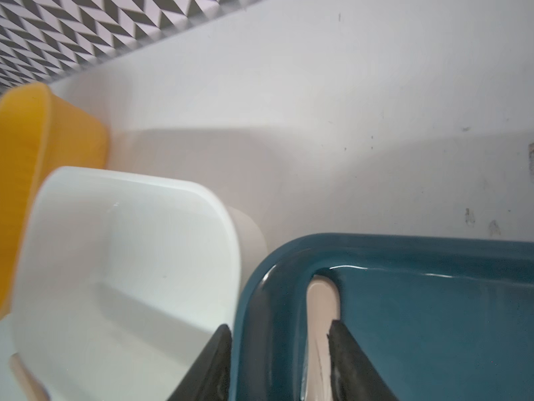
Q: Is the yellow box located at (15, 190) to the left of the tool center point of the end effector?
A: yes
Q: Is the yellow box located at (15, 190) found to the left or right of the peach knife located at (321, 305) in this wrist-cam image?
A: left
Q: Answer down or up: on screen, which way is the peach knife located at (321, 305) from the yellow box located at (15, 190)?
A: down
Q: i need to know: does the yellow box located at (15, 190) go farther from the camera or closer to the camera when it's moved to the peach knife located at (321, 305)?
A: closer
